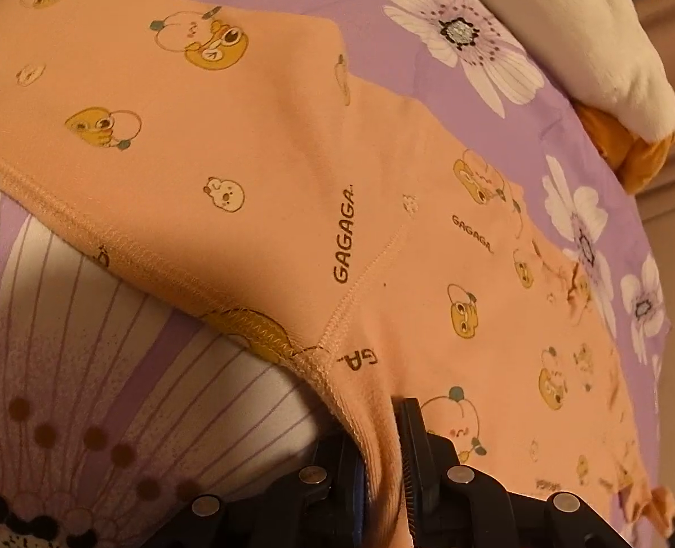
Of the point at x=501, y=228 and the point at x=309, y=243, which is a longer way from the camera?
the point at x=501, y=228
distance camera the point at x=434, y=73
around 252 mm
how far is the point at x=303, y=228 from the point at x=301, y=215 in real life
around 4 mm
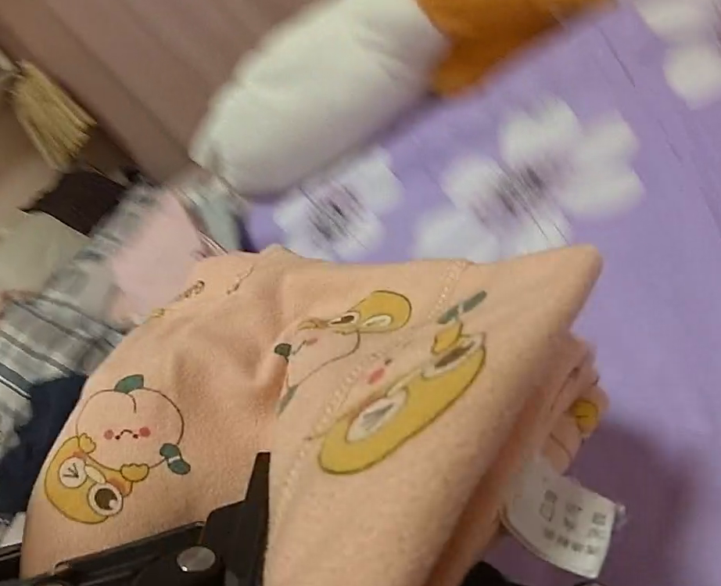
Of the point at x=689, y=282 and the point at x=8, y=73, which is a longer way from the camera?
the point at x=8, y=73
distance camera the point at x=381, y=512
around 69 mm
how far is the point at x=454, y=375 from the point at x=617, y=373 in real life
around 216 mm
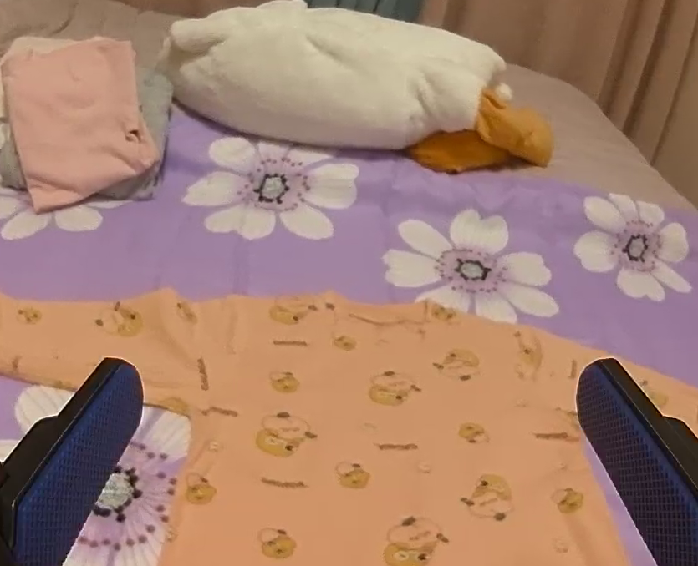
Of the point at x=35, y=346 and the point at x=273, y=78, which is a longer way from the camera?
the point at x=273, y=78
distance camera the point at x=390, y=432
around 426 mm
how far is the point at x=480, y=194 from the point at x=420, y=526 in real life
around 523 mm
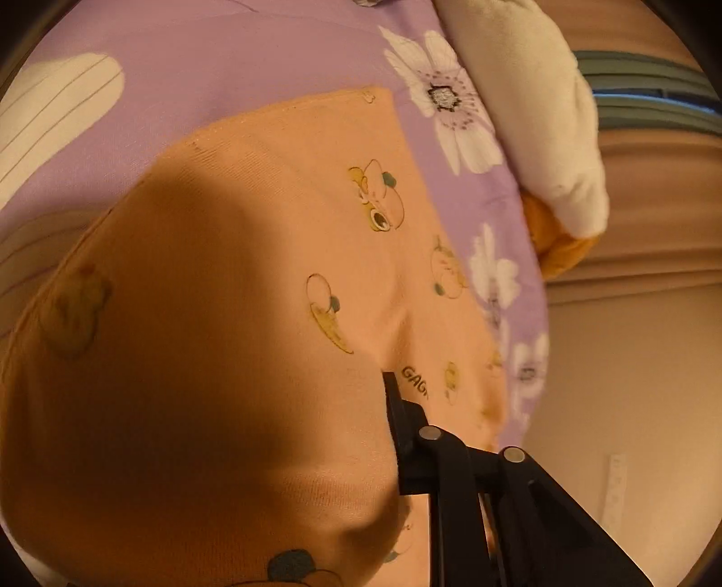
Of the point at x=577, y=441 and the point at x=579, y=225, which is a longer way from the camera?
the point at x=577, y=441
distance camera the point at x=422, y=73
around 251 mm
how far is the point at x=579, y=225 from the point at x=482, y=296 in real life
around 248 mm
